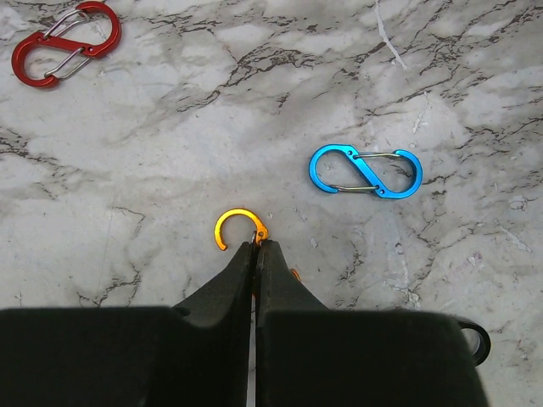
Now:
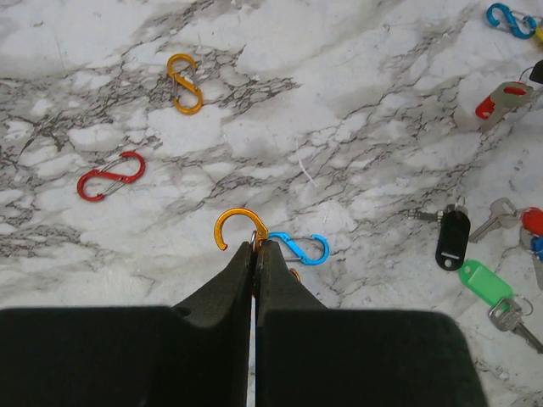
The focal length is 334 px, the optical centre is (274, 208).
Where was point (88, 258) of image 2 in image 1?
[43, 179]
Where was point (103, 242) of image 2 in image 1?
[64, 156]
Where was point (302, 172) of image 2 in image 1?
[383, 44]
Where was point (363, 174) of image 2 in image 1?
[488, 48]
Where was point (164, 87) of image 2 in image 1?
out of view
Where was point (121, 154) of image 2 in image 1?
[79, 6]
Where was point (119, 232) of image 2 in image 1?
[86, 140]
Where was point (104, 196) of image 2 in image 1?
[59, 80]
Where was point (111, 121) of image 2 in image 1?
out of view
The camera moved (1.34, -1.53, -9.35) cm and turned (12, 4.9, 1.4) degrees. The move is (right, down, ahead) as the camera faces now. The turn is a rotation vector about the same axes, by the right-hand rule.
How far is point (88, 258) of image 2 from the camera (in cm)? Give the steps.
Match in image 1: (43, 179)
Lens distortion: small
Corrected for the turn = (43, 179) rotated by (-12, -4.9, -1.4) degrees = (-3, 256)
Parallax in x = -3 − 88 = -91 px
Pixels from centre = -3 − 274 = -277 px
Depth = (focal length × move right − pixels from centre × move ahead) / parallax = (334 × 1.34 − (-277) × (-9.35)) / (-91) = (447.56 − 2589.95) / (-91) = -2142.39 / (-91) = 23.5 cm
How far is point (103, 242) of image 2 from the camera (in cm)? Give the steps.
Match in image 1: (64, 156)
Lens distortion: small
Corrected for the turn = (64, 156) rotated by (-12, -4.9, -1.4) degrees = (24, 231)
Parallax in x = 24 − 103 = -79 px
Pixels from centre = 24 − 274 = -250 px
Depth = (focal length × move right − pixels from centre × move ahead) / parallax = (334 × 1.34 − (-250) × (-9.35)) / (-79) = (447.56 − 2337.5) / (-79) = -1889.94 / (-79) = 23.9 cm
